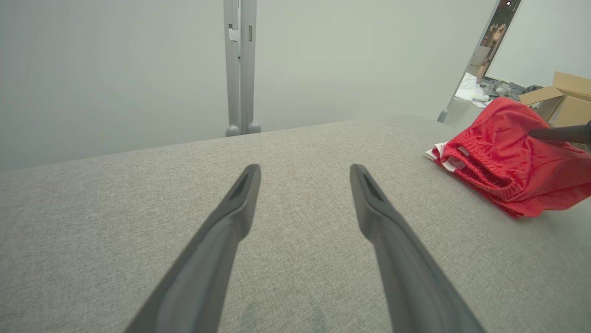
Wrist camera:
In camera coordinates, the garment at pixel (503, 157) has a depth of 317mm.
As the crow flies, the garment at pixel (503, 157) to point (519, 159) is 19mm.
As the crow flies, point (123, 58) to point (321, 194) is 500mm.
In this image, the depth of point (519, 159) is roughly 302mm.
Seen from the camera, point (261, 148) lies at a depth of 340mm.
